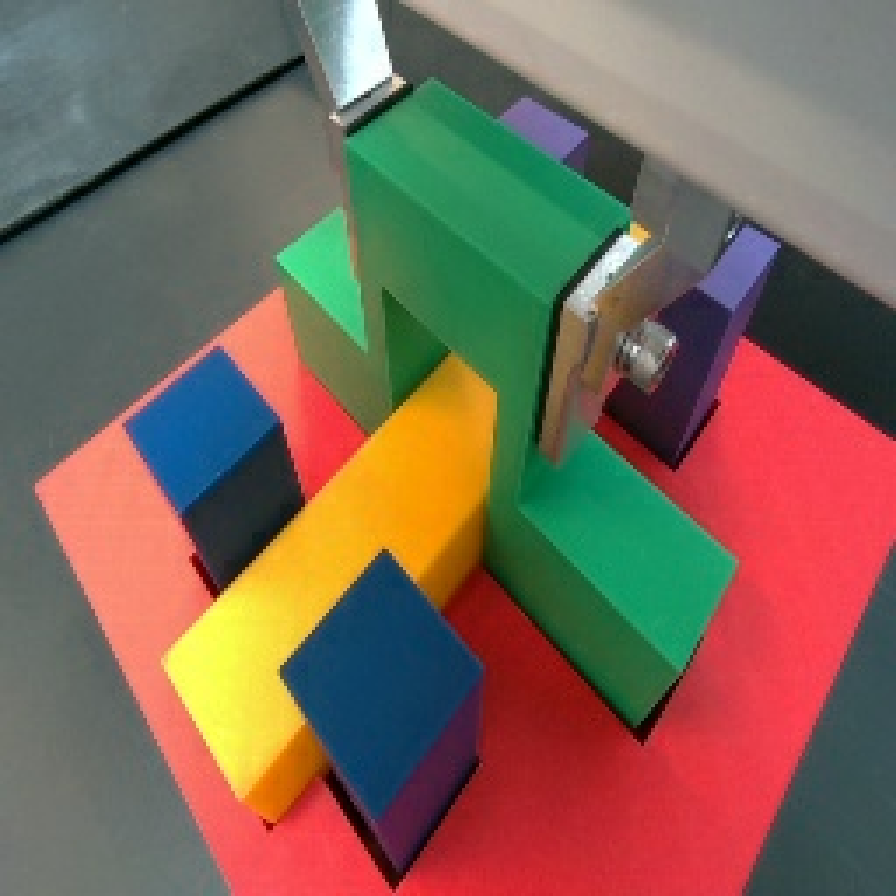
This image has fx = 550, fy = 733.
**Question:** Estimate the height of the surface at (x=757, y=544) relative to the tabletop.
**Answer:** Its height is 5.5 cm.

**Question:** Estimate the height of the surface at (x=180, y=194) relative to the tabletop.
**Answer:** Its height is 0.0 cm.

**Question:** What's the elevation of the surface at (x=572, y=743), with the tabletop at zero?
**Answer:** It's 5.5 cm up.

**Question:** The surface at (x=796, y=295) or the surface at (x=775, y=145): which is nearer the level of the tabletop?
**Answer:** The surface at (x=796, y=295) is lower.

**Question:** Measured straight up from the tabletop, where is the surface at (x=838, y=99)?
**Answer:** Its height is 18.7 cm.

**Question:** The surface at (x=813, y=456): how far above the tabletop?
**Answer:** It's 5.5 cm up.

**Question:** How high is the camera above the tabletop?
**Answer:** The camera is at 21.9 cm.

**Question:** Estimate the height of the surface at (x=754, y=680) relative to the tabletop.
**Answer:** It's 5.5 cm up.

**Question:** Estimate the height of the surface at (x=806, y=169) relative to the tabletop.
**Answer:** Its height is 18.2 cm.

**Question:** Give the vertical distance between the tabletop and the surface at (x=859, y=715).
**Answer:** It's 0.0 cm up.

